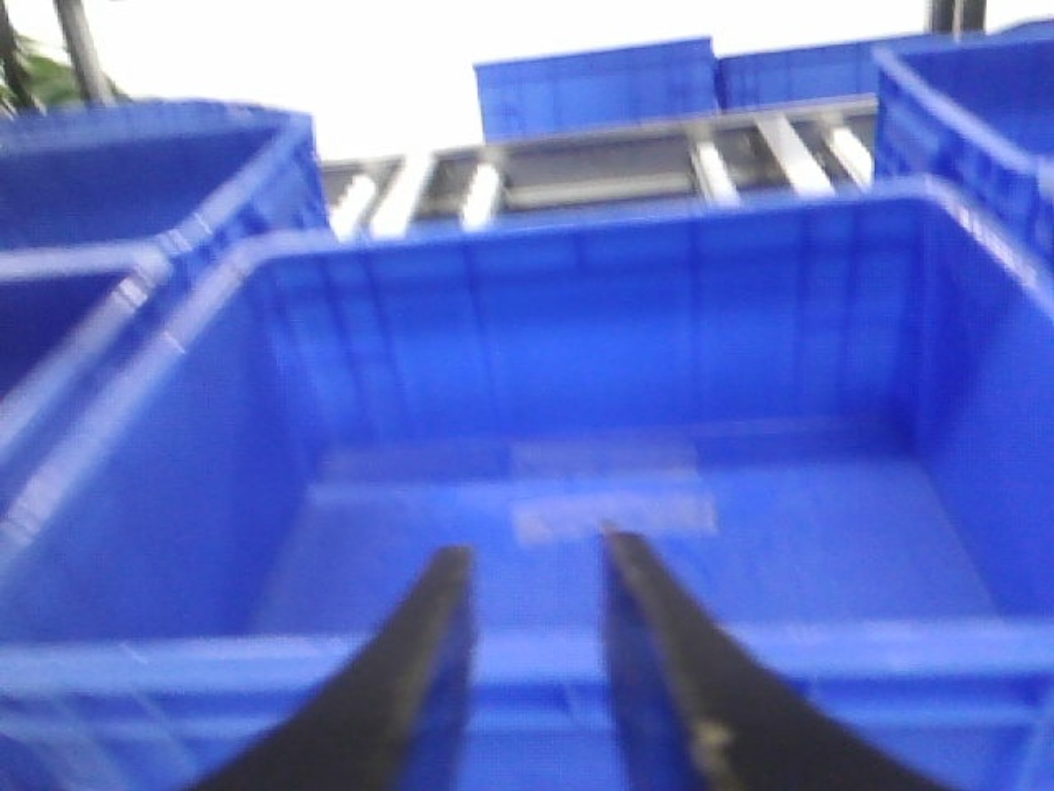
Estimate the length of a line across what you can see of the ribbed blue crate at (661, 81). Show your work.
Actual span ≈ 43.1 cm
Edge pixels: (479, 103), (713, 75)
Span in the image = √((713 - 479)² + (103 - 75)²) = 236 px
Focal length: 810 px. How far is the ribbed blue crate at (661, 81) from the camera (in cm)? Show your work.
Depth = focal length · actual span / span in the image = 810 · 43.1 / 236 = 147.9 cm
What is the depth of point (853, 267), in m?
0.50
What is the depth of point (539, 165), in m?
1.17
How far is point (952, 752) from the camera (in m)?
0.25
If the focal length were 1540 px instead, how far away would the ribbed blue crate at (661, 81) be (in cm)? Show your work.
Depth = focal length · actual span / span in the image = 1540 · 43.1 / 236 = 281.2 cm
